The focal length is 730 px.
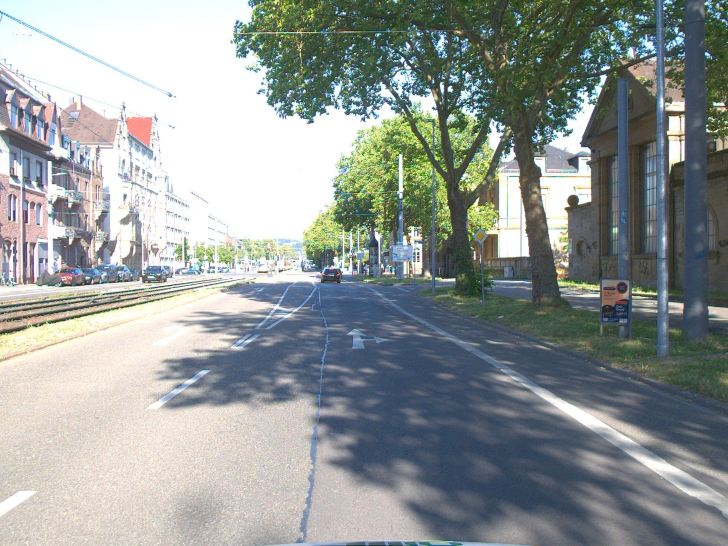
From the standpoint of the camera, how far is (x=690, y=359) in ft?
37.8

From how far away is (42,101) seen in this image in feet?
235

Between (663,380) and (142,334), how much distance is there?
1098 cm

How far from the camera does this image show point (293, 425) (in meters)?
7.32

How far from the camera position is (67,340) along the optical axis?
46.8 feet

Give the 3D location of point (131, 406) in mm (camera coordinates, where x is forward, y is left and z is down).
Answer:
(8193, 2588, 1412)

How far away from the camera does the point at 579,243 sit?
45440 millimetres

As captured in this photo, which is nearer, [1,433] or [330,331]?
[1,433]

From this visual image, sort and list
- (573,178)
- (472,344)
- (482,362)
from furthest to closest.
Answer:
(573,178) → (472,344) → (482,362)

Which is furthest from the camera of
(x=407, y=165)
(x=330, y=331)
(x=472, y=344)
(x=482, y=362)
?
(x=407, y=165)

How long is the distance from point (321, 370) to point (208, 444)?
4957 mm

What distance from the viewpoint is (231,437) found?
6.72 metres

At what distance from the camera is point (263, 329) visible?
18.5 m

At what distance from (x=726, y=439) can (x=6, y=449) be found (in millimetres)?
6550

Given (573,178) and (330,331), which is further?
(573,178)

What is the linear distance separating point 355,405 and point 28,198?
62.8m

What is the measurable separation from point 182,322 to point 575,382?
12.2 metres

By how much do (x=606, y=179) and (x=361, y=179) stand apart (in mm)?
28645

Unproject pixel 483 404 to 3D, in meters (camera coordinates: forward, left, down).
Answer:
(8.61, -1.41, 1.46)

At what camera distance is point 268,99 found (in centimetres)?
2221

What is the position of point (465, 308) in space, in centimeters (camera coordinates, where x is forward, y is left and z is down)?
(2836, -391, 130)

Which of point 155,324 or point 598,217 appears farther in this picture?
point 598,217

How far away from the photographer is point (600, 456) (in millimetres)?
6245
